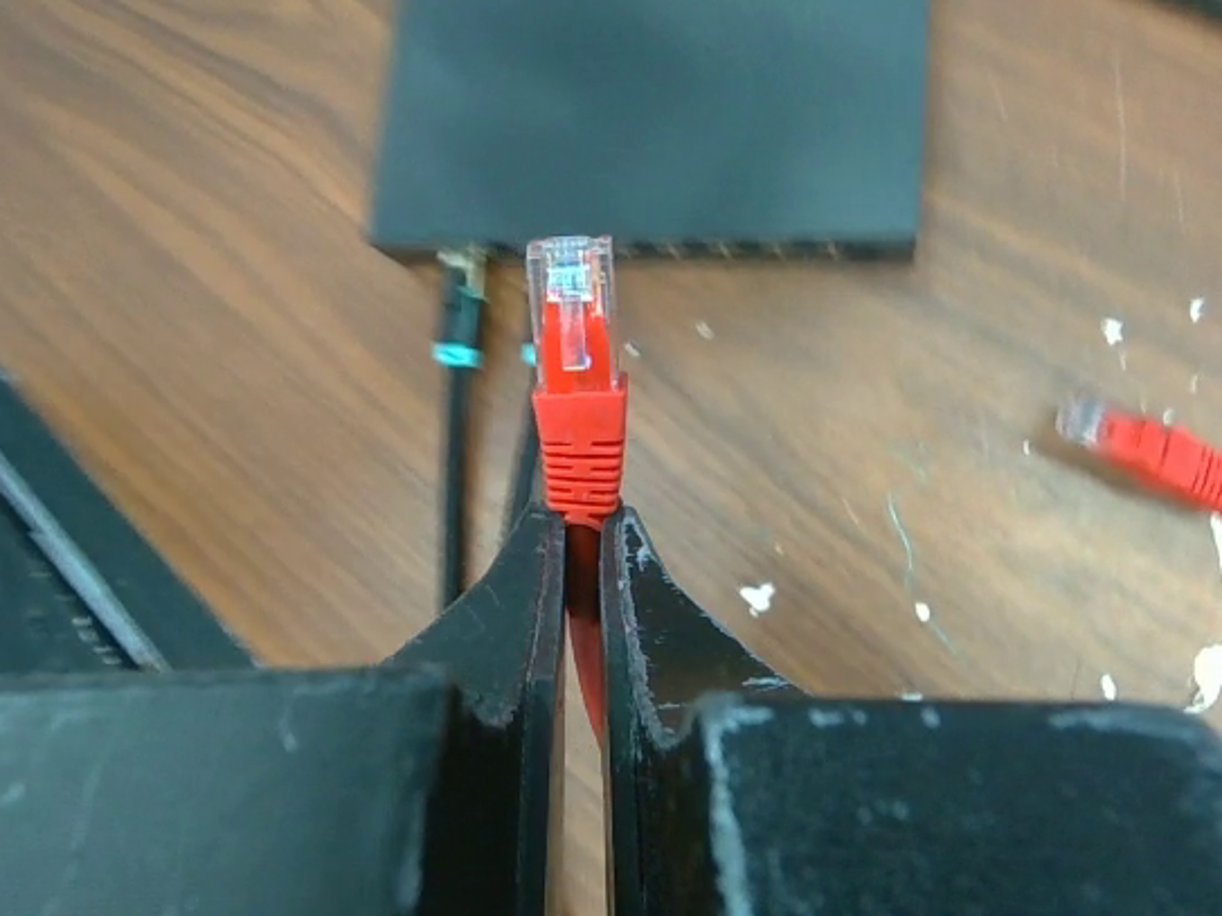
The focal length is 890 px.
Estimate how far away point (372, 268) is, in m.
0.29
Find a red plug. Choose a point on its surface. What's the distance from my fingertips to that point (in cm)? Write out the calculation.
Where the fingertips would meet: pixel (583, 523), depth ≈ 14.9 cm
Red plug: pixel (1166, 458), depth ≈ 19.9 cm
Forward = object depth - fingertip depth = 19.9 - 14.9 = 5.0 cm
Right of the fingertips ≈ 13.2 cm
Down from the fingertips ≈ -0.9 cm
Straight-line distance = √(forward² + right² + down²) = √(5.0² + 13.2² + (-0.9)²) = 14.1 cm
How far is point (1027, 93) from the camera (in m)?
0.24
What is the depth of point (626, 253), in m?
0.25
